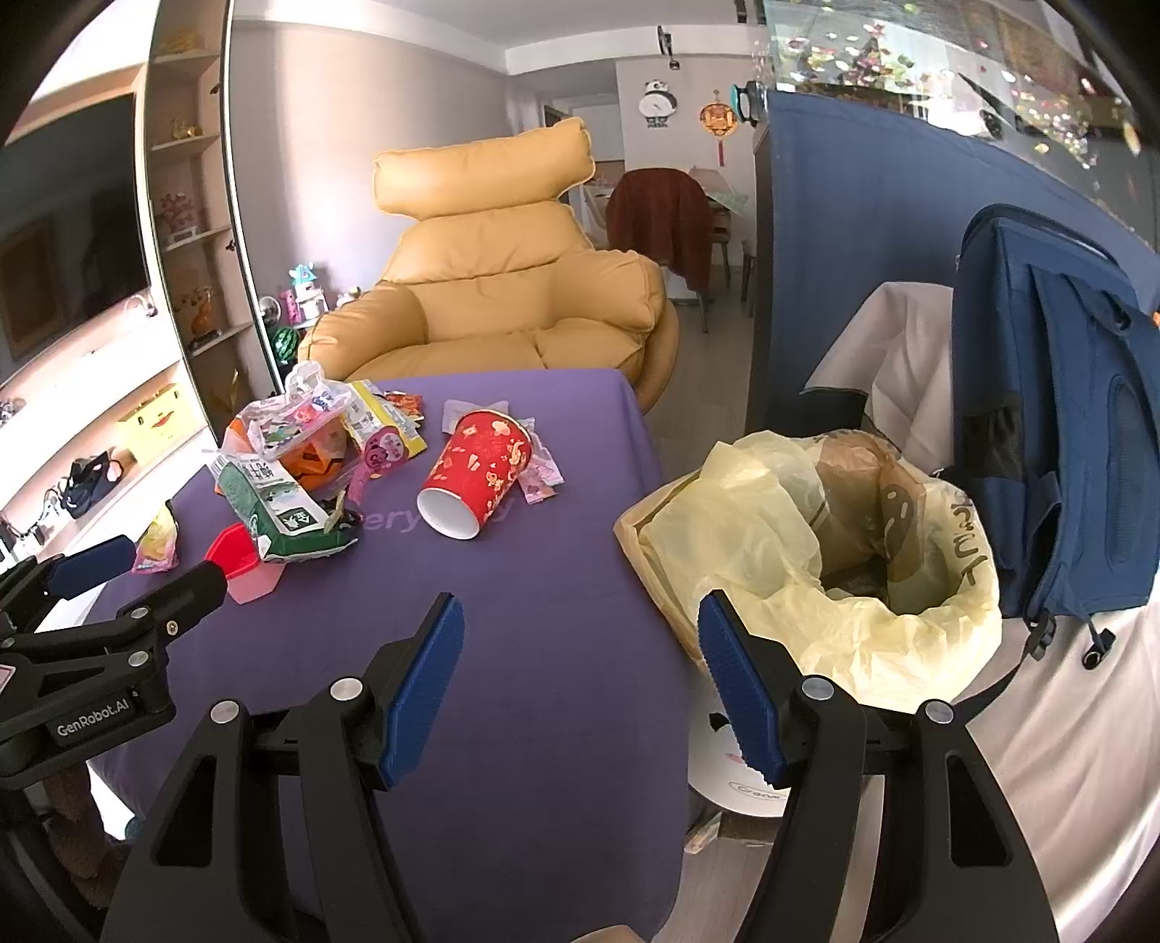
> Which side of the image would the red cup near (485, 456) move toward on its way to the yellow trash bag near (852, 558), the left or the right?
Right
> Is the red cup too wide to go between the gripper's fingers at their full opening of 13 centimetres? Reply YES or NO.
NO
